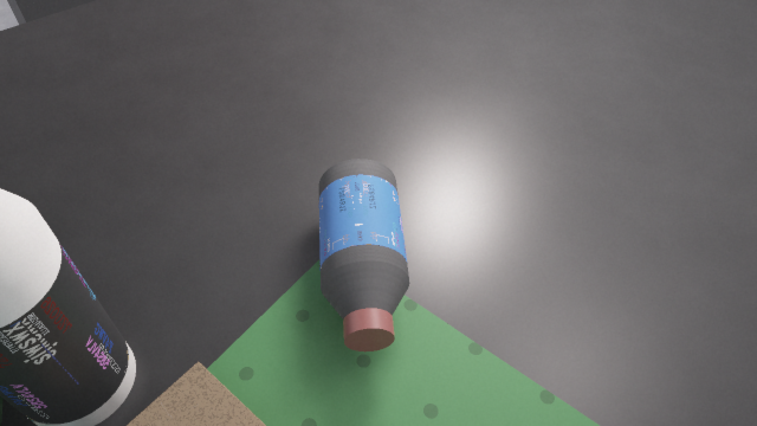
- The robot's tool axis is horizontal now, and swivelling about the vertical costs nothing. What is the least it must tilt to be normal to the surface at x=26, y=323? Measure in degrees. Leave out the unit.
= 0
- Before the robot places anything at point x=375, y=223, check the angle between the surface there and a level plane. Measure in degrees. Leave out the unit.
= 16
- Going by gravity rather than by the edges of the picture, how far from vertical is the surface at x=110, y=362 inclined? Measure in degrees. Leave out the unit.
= 0
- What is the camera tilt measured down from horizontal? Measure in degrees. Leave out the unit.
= 51
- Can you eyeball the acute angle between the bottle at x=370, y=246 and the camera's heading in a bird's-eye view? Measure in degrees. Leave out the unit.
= 7
